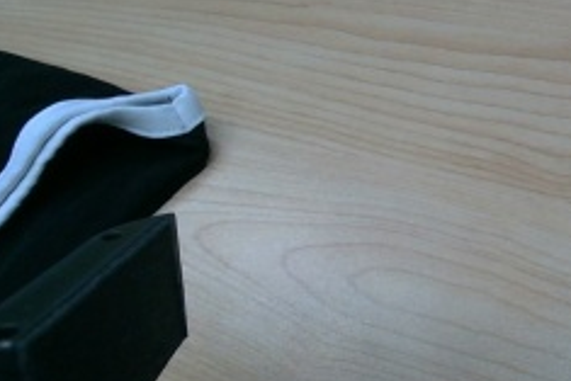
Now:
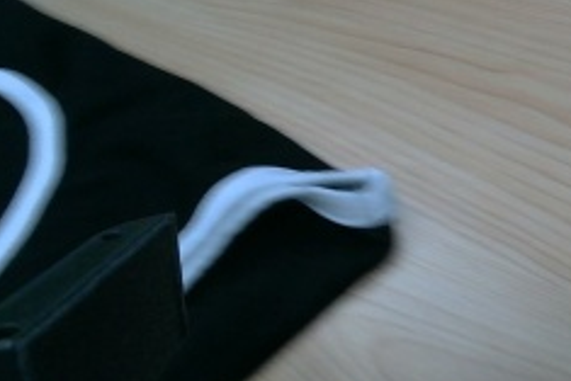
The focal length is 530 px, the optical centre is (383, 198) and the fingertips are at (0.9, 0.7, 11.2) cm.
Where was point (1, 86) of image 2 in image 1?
out of view
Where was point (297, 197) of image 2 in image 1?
[102, 119]
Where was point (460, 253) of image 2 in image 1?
[271, 148]
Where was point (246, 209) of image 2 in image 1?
[53, 138]
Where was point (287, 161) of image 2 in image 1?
[92, 94]
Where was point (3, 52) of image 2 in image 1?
out of view
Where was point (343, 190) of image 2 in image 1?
[149, 106]
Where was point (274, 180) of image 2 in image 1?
[77, 108]
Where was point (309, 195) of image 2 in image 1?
[114, 115]
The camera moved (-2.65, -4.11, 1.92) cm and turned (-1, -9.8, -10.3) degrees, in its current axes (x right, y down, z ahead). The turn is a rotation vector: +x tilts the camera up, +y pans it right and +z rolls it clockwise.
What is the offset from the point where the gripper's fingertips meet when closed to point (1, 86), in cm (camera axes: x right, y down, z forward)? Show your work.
Match in image 1: out of view, so can't triangulate
Estimated depth ≈ 23.1 cm
Right of the camera ≈ -16.8 cm
Down from the camera ≈ -5.0 cm
From the fingertips = (right, down, depth) - fingertips = (-16.8, -5.0, 23.1) - (0.9, 0.7, 11.2) = (-17.7, -5.7, 11.9) cm
Between the fingers? no
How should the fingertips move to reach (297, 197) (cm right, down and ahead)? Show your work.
Match in image 1: (102, 119)
Lens distortion: small
With the camera's turn undone = (102, 119) rotated by (1, 9.8, 10.3) degrees = (226, 77)
Shift in y = 77 - 197 = -120 px
Pixels from centre = 77 - 198 = -121 px
Depth = (focal length · move down - pixels from centre · move ahead) / shift = (530 · (-4.11) - (-121) · 1.92) / (-120) = (-2178.3 - (-232.32)) / (-120) = -1945.98 / (-120) = 16.2 cm
Right of the camera = (x - centre x) · depth / focal length = (297 - 383) · 16.2 / 530 = -2.6 cm
Down from the camera = (y - centre y) · depth / focal length = (197 - 198) · 16.2 / 530 = 0.0 cm
From the fingertips = (right, down, depth) - fingertips = (-2.6, 0.0, 16.2) - (0.9, 0.7, 11.2) = (-3.5, -0.7, 5.0) cm
Between the fingers? no
